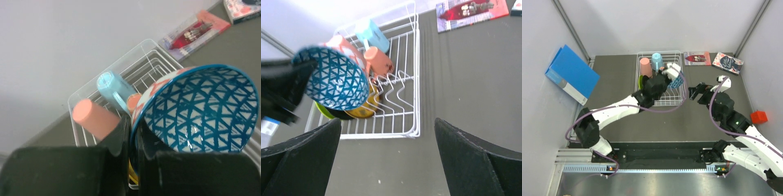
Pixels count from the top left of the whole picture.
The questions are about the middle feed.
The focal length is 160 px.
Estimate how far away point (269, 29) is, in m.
0.744
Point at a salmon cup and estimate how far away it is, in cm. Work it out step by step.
Position in the image: (378, 61)
Opposite edges: (369, 48), (385, 77)
Apparent size = sqrt((385 - 369)^2 + (77 - 48)^2) = 33 px
Real size ≈ 9.9 cm
Depth = focal length * real size / apparent size = 160 * 9.9 / 33 = 48.0 cm
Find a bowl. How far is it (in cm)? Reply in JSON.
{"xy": [336, 79], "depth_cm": 28.6}
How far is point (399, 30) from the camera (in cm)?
61.3
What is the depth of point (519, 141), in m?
0.320
